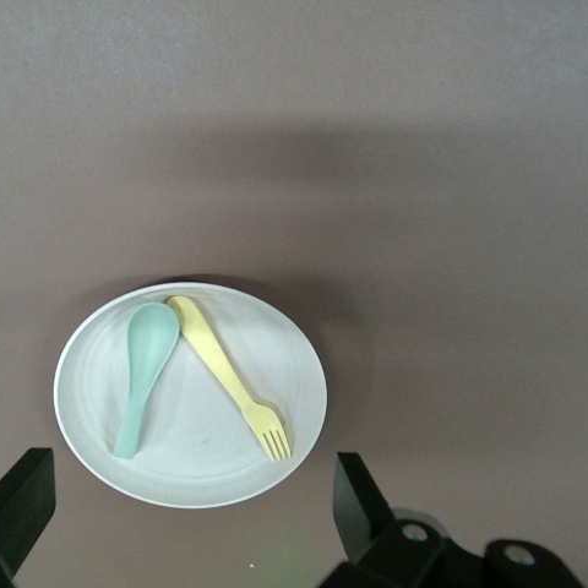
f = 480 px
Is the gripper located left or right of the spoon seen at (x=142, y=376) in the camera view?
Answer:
Right
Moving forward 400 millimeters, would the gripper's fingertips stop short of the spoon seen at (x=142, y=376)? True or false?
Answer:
False
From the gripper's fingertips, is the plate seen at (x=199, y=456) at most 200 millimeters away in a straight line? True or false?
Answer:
False
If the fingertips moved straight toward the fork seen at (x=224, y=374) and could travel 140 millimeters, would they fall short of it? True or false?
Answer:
True
